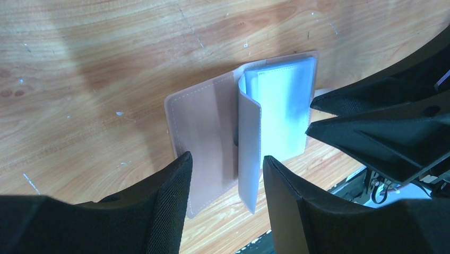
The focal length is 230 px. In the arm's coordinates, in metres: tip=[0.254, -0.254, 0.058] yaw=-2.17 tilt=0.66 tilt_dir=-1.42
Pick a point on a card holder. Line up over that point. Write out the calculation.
Card holder: at (238, 116)
Going straight down, the gripper lands at: (201, 131)
Error right in the image ≈ 0.030 m
Error up in the image ≈ 0.011 m
Image right, in the arm's axes = (cos(yaw), sin(yaw)) = (cos(-2.17), sin(-2.17)) = (-0.564, -0.826)
Image up, in the arm's axes = (-sin(yaw), cos(yaw)) = (0.826, -0.564)
Move = error right × image right + error up × image up = 0.030 × (-0.564, -0.826) + 0.011 × (0.826, -0.564) = (-0.008, -0.031) m
Target = tip + move = (0.254, -0.254) + (-0.008, -0.031) = (0.246, -0.285) m
Length of the move = √((-0.008)² + (-0.031)²) = 0.032 m
Already lined up (within 0.02 m)? 0.032 ≥ 0.02, so no
